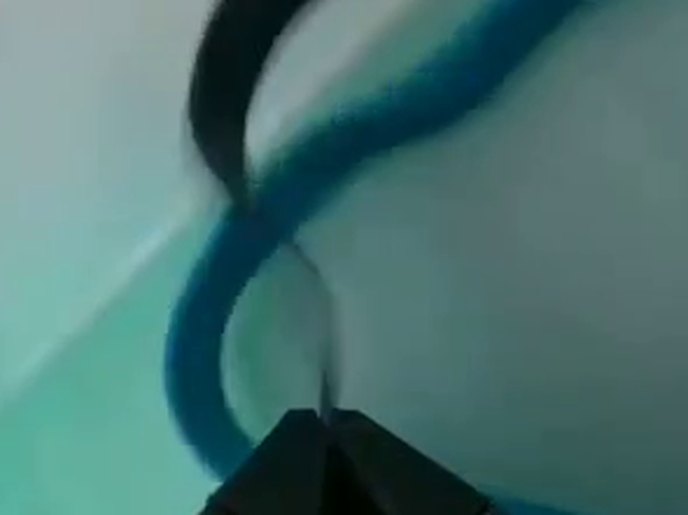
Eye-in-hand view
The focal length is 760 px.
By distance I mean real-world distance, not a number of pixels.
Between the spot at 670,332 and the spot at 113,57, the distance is 11.2 centimetres.
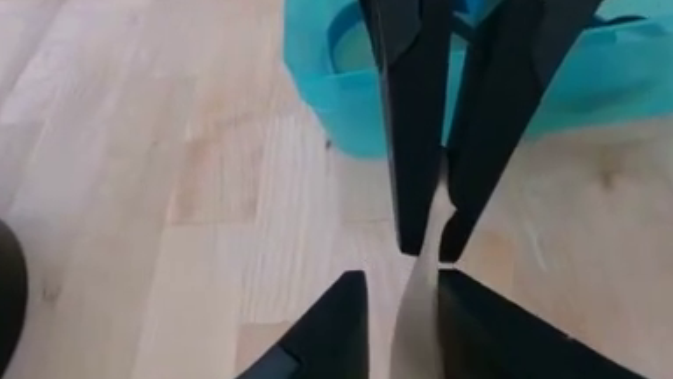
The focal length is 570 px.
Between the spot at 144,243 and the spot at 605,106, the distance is 22.3 centimetres.
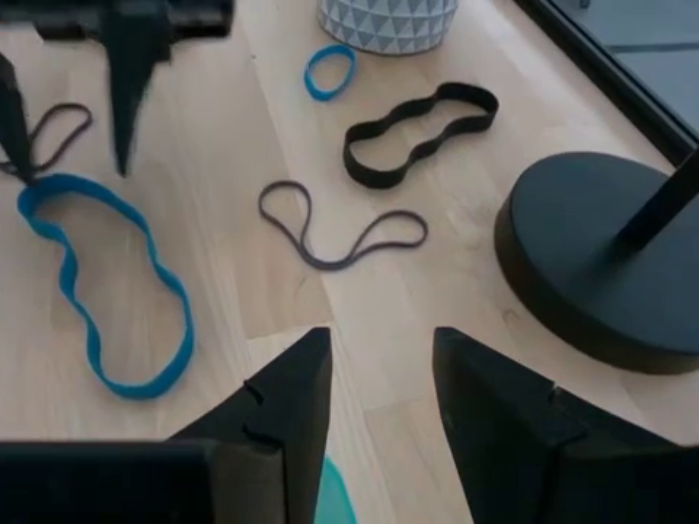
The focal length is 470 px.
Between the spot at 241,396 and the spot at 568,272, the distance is 23.3 centimetres.
